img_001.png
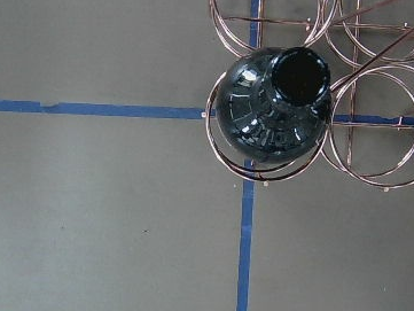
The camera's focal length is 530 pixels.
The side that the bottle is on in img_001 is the right.
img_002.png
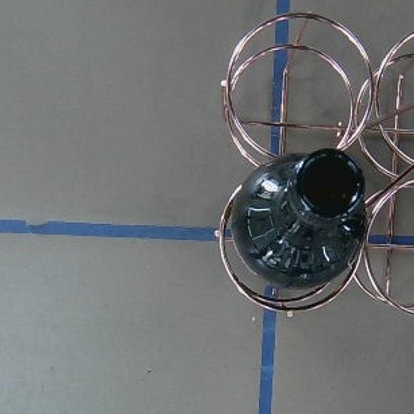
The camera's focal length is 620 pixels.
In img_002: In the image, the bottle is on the right.
